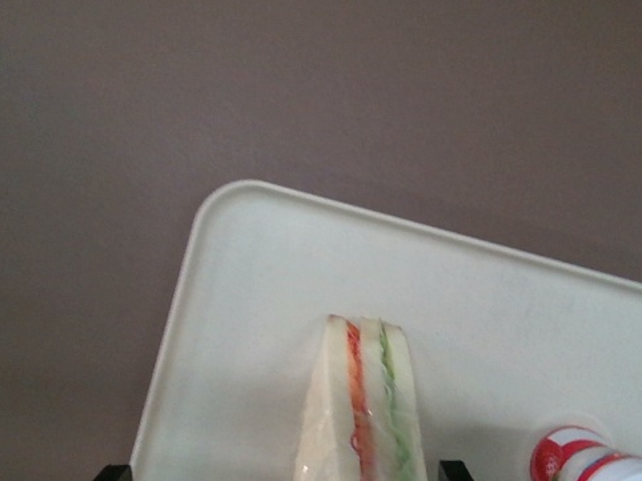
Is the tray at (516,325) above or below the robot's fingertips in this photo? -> above
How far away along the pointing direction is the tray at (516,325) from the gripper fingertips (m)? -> 0.148
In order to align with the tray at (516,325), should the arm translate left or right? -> right
